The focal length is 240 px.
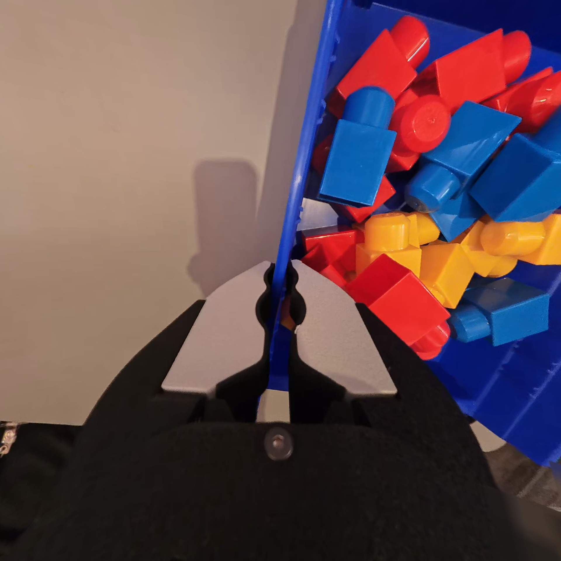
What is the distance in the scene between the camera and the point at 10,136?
172 millimetres

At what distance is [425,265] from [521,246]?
0.173ft

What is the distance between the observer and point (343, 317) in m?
0.088

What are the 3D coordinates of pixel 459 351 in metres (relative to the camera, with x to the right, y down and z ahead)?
(0.175, 0.069, 0.230)

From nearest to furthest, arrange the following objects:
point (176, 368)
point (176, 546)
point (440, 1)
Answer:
1. point (176, 546)
2. point (176, 368)
3. point (440, 1)

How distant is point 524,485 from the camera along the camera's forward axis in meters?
1.597

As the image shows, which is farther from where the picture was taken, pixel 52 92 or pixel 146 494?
pixel 52 92

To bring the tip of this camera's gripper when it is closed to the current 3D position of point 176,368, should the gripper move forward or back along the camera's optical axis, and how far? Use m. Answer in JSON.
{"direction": "back", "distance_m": 0.076}

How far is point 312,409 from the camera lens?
0.530 feet

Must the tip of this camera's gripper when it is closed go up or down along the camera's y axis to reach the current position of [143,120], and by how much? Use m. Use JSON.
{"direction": "up", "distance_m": 0.107}

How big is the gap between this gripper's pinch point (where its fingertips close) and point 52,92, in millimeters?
201

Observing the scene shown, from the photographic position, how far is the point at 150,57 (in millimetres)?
159

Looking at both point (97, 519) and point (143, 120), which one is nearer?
point (97, 519)

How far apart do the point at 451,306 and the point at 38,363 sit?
1.271 feet

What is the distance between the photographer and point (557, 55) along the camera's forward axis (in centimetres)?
15.6

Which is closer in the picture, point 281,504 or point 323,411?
point 281,504

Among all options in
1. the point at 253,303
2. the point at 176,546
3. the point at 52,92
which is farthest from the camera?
the point at 52,92

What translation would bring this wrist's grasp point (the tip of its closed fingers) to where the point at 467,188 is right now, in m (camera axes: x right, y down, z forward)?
(0.122, -0.050, 0.010)

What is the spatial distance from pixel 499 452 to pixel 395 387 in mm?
2189

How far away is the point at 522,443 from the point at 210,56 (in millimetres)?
359

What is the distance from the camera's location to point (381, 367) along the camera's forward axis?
2.75 inches

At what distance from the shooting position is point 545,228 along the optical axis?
0.479 ft

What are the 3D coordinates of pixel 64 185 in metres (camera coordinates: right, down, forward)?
(-0.170, -0.075, 0.185)

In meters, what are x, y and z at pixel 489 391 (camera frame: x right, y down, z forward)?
(0.179, 0.095, 0.202)

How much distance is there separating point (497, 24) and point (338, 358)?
0.226 m

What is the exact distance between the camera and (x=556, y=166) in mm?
117

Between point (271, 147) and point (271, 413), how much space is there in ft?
0.917
